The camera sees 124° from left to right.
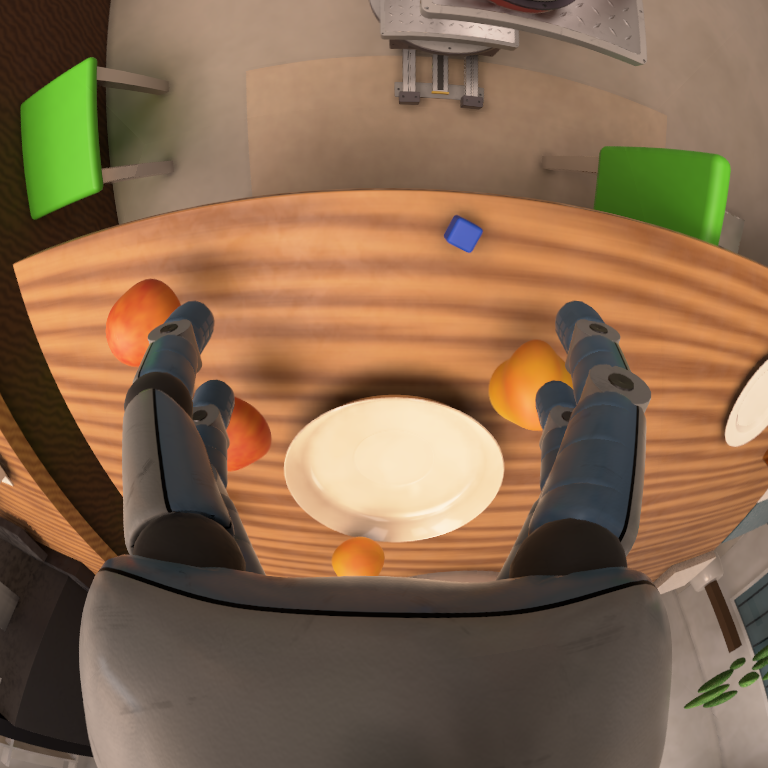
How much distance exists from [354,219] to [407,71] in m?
1.032

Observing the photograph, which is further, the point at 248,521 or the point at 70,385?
the point at 248,521

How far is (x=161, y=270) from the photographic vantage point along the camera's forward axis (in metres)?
0.376

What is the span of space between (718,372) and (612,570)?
0.707 m

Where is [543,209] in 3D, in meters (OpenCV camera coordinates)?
(0.176, -0.193, 0.332)

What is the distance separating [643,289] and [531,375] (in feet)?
0.841

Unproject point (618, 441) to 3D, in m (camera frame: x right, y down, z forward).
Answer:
(0.044, 0.011, 0.056)

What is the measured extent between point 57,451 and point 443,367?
4.585 ft

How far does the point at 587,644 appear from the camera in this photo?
0.081ft

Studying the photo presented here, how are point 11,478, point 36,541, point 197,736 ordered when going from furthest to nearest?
point 36,541
point 11,478
point 197,736

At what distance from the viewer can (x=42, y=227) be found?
0.747m

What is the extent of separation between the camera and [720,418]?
49.9 centimetres

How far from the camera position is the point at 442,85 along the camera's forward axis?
2.962ft

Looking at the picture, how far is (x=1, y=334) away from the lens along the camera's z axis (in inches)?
25.29

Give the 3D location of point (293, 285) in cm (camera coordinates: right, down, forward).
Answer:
(-10.5, -11.5, 39.2)

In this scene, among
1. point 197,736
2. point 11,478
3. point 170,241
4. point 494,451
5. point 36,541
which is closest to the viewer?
point 197,736

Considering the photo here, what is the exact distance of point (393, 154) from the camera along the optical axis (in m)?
1.078

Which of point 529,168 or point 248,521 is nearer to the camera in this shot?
point 248,521

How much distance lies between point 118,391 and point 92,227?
1131mm

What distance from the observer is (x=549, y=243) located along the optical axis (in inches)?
13.91

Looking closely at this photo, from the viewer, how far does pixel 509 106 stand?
3.094 feet

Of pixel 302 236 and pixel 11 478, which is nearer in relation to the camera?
pixel 302 236

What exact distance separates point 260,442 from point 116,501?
145.5 centimetres
